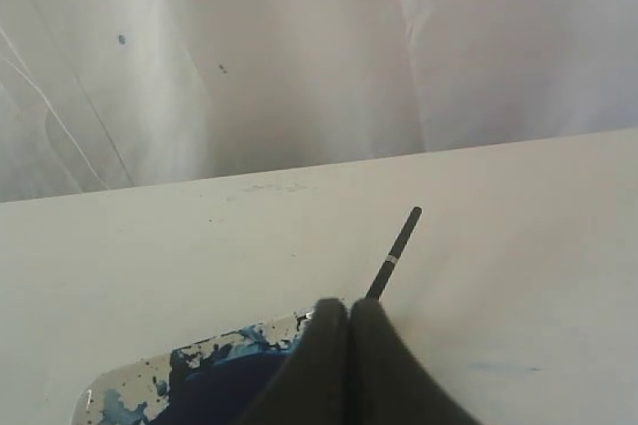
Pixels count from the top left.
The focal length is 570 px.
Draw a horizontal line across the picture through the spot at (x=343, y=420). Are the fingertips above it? yes
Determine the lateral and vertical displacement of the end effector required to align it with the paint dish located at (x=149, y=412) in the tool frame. 141 millimeters left, 235 millimeters down
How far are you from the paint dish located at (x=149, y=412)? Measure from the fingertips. 370 millimeters
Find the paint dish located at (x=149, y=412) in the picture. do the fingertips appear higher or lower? higher
